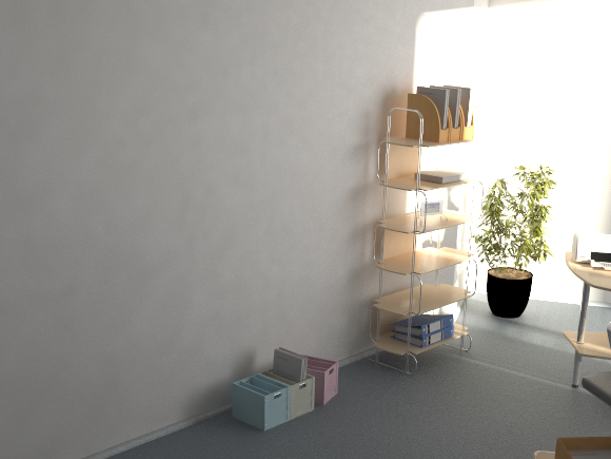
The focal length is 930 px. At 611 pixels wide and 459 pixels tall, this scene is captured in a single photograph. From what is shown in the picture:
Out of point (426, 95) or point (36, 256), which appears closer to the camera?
point (36, 256)

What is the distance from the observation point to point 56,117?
403cm

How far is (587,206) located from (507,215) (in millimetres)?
766

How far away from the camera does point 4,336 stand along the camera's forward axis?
403cm

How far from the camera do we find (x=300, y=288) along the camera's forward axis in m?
5.31

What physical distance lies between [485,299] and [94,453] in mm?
3537

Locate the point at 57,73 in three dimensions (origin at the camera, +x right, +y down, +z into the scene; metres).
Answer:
(-1.01, -0.64, 4.00)

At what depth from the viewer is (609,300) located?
22.8 feet

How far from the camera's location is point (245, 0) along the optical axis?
4.64m

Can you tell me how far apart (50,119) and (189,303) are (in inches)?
46.8

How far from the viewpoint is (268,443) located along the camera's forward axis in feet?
15.3

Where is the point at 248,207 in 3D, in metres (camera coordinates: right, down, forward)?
(-0.29, -0.11, 4.90)

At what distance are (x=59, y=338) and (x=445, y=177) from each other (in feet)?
7.93

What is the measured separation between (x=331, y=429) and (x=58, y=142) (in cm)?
197

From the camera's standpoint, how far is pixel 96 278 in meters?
4.31

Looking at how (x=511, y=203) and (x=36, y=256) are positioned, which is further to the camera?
(x=511, y=203)

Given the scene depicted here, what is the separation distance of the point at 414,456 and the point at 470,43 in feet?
9.28

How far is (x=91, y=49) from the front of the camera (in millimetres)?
4090

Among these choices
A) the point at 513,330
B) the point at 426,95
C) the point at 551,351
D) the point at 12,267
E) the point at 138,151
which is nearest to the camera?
the point at 12,267

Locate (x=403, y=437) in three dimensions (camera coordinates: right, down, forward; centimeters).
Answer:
(51, 107, 474)

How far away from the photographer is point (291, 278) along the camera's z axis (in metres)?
5.24

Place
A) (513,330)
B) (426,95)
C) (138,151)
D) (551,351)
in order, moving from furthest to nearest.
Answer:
(513,330)
(551,351)
(426,95)
(138,151)

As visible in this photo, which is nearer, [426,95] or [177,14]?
[177,14]
